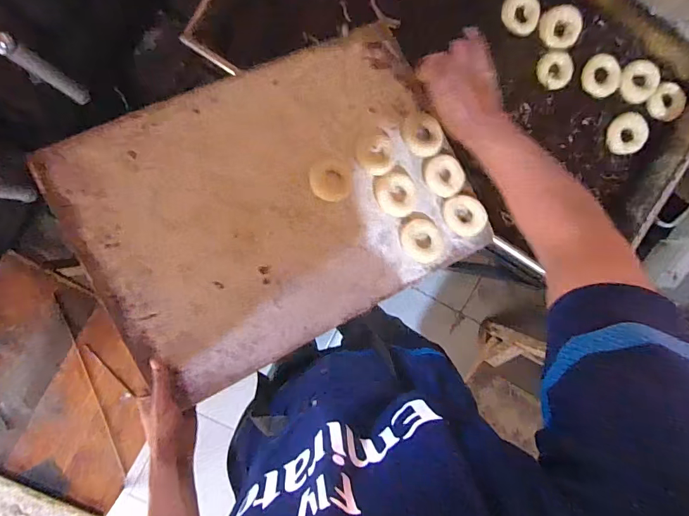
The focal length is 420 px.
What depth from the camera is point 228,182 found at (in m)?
0.64

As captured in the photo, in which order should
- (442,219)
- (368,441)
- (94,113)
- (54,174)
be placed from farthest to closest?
1. (94,113)
2. (442,219)
3. (54,174)
4. (368,441)

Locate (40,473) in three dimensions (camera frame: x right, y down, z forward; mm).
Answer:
(-660, 468, 862)

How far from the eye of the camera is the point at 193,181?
625 millimetres

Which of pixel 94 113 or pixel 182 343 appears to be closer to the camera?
pixel 182 343

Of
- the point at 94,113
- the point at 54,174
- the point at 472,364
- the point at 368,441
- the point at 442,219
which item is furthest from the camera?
the point at 472,364

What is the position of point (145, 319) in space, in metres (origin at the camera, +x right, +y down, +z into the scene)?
(-0.287, 0.088, 0.585)

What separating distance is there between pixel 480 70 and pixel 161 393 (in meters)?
0.65

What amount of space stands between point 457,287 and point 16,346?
55.23 inches

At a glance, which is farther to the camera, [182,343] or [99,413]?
[99,413]

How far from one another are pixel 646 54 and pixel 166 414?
3.463ft

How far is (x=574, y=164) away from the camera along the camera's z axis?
2.750ft

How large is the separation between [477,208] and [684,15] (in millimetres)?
512

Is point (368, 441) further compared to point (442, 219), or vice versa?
point (442, 219)

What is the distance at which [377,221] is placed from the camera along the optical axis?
2.221 feet

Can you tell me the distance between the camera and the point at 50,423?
86.8cm

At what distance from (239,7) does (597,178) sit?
774 millimetres

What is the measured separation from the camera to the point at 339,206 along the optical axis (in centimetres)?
66.8

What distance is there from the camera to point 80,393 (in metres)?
0.87

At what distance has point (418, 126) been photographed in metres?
0.71

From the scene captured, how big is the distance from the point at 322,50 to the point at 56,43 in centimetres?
45.3

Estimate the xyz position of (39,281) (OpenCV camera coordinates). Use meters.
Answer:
(-0.642, 0.049, 0.848)

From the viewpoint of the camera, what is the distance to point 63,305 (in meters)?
0.86
